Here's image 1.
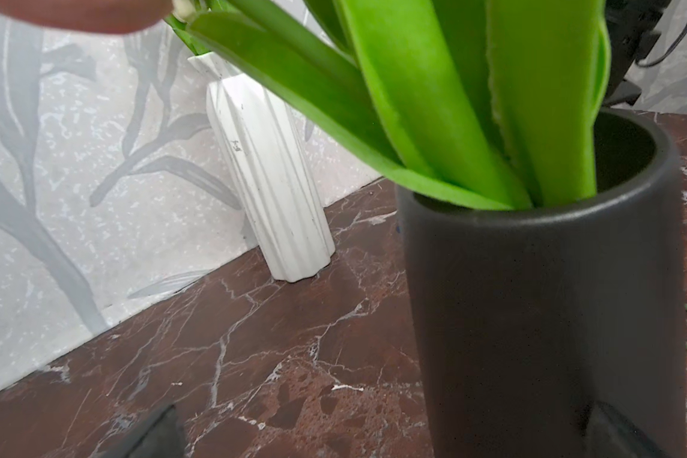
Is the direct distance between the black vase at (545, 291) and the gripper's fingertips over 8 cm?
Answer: no
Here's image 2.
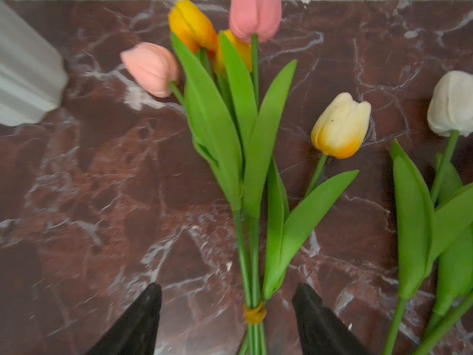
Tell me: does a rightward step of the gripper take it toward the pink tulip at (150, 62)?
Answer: no
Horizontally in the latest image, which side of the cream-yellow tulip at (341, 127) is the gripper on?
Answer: left
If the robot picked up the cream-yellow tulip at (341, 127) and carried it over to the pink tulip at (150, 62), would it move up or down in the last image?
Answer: up
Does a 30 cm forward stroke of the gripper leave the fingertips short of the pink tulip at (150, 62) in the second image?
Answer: no
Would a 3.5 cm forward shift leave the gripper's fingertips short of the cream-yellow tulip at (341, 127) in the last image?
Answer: yes
